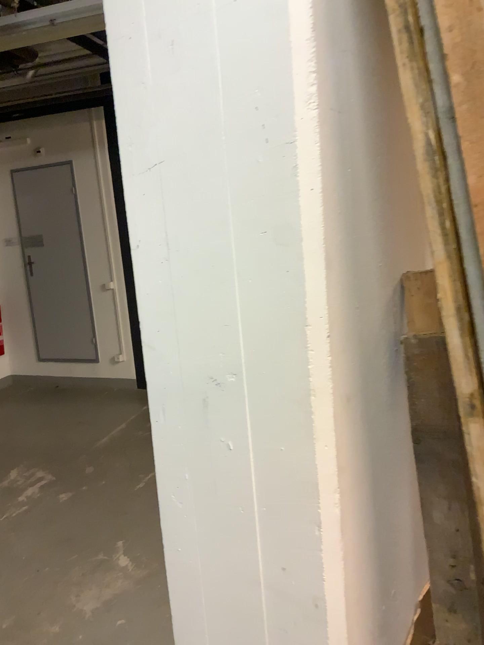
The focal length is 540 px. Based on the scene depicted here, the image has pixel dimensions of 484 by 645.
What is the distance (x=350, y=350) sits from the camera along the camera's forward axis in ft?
2.67

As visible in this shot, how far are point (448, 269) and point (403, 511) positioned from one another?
576 millimetres

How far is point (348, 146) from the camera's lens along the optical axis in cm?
79

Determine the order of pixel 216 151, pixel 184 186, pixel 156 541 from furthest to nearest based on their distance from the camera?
pixel 156 541 → pixel 184 186 → pixel 216 151

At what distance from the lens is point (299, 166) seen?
0.72m

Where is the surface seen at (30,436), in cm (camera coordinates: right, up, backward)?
(-177, -101, -452)

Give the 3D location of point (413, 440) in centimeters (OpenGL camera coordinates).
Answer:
(30, -22, -94)

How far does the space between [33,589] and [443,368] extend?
2400 millimetres

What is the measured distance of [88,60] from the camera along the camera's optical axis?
149 inches

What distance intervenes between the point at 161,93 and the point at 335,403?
55 centimetres

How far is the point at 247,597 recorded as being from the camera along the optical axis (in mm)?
929

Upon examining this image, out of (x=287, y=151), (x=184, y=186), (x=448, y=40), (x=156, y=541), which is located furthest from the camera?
(x=156, y=541)

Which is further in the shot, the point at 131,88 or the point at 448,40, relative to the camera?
the point at 131,88

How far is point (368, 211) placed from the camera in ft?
2.76

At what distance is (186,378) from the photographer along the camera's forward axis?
927mm

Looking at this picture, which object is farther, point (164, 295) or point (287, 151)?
point (164, 295)

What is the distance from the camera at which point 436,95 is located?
61 centimetres

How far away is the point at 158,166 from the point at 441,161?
0.45 meters

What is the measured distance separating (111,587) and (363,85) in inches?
95.0

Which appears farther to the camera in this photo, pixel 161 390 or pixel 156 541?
pixel 156 541

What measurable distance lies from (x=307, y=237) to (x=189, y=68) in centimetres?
32

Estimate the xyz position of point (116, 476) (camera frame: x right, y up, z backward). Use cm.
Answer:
(-84, -108, -362)

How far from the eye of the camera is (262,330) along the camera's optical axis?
81 centimetres
